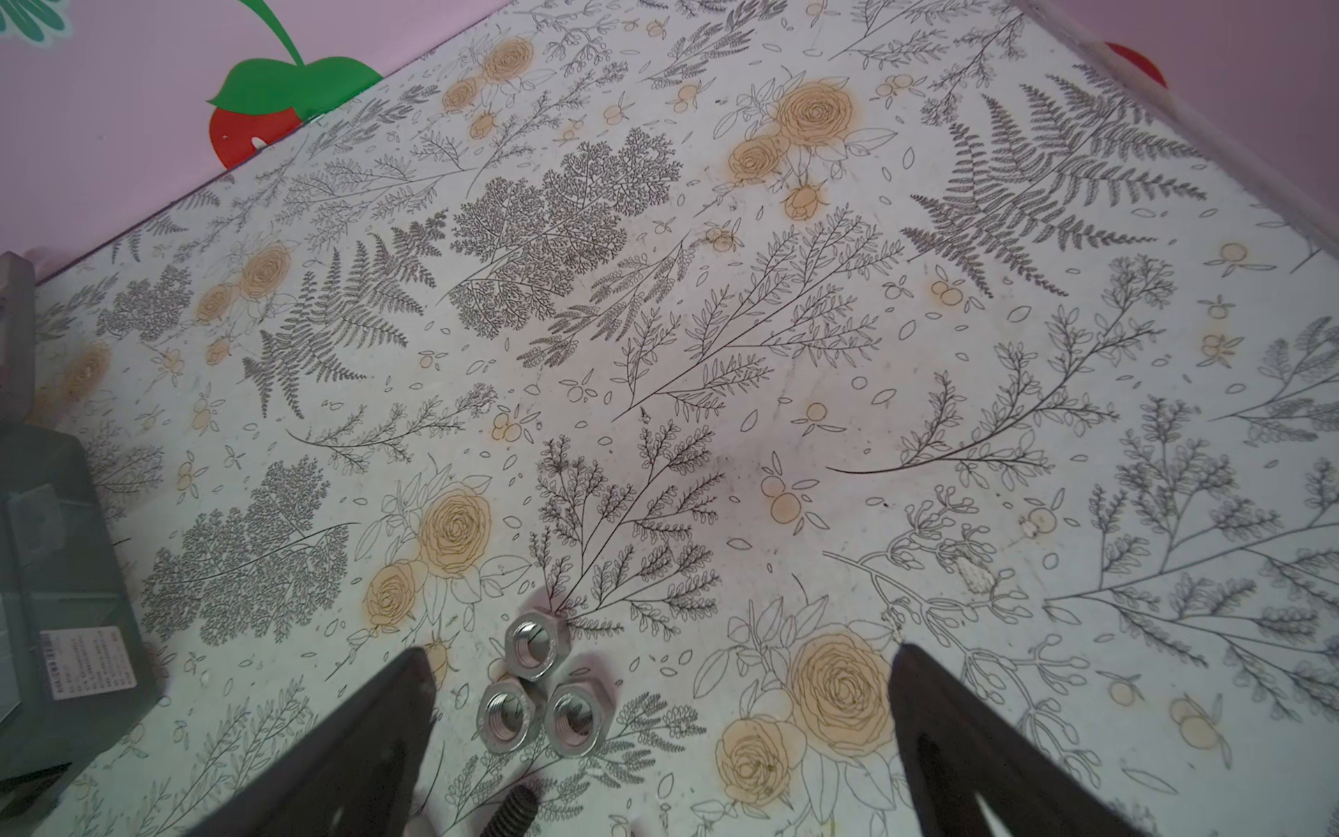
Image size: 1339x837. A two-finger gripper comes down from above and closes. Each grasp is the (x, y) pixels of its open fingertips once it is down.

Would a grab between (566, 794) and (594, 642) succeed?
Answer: Yes

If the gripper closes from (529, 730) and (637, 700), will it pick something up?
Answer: No

